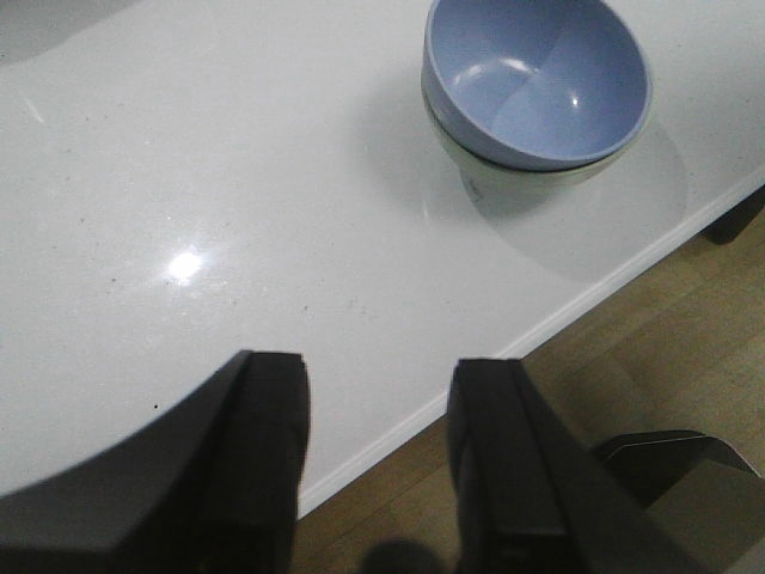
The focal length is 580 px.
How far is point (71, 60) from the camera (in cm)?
44.8
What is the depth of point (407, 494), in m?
0.994
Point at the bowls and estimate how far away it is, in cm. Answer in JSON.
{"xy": [537, 87], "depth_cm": 38.4}
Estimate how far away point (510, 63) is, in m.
0.384
